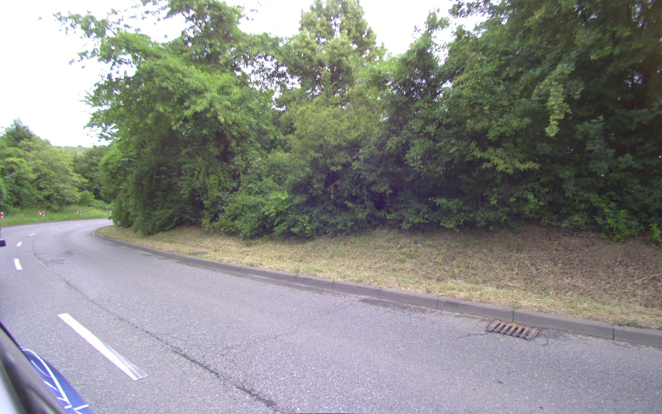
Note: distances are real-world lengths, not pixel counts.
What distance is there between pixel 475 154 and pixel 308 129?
3.95 meters

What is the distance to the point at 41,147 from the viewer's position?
48.3 m

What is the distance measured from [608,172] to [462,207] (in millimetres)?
2473

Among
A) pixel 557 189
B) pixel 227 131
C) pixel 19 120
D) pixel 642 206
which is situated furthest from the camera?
pixel 19 120

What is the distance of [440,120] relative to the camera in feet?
22.1

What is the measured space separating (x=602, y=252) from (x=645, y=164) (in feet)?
4.96

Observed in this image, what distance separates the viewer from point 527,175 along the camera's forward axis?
699 centimetres

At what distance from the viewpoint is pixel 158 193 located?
59.8 ft

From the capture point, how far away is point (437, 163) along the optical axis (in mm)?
7310

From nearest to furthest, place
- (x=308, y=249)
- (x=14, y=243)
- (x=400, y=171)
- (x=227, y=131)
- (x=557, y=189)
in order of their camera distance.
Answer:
1. (x=557, y=189)
2. (x=400, y=171)
3. (x=308, y=249)
4. (x=227, y=131)
5. (x=14, y=243)

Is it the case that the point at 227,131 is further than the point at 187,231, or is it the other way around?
the point at 187,231

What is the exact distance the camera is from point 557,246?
6.22 metres

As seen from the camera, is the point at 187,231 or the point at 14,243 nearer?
the point at 187,231

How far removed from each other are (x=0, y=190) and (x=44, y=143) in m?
18.1

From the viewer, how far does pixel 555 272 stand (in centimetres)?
566

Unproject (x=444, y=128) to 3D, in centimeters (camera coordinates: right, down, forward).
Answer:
(234, -148, 679)

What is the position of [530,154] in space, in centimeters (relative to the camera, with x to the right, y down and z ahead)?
(368, -90, 619)

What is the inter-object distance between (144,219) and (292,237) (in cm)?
1224

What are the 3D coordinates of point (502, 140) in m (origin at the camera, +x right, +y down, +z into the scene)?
(3.53, -1.27, 6.88)

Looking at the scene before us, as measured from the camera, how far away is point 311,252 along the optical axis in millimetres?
9308

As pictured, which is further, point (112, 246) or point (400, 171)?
point (112, 246)

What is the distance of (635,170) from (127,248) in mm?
16482

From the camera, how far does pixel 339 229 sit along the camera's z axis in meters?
9.54
